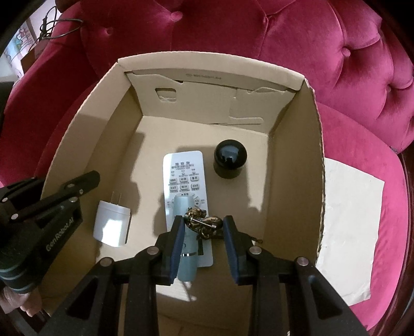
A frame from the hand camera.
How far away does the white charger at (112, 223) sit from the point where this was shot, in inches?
Maybe 6.2 in.
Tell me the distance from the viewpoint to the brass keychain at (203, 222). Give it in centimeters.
12.3 cm from the camera.
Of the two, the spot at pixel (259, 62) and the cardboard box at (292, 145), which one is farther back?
The cardboard box at (292, 145) is farther.
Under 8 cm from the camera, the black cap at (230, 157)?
no
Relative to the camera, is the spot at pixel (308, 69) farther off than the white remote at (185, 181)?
yes
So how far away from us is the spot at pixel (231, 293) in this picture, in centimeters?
Close to 15.0 cm.
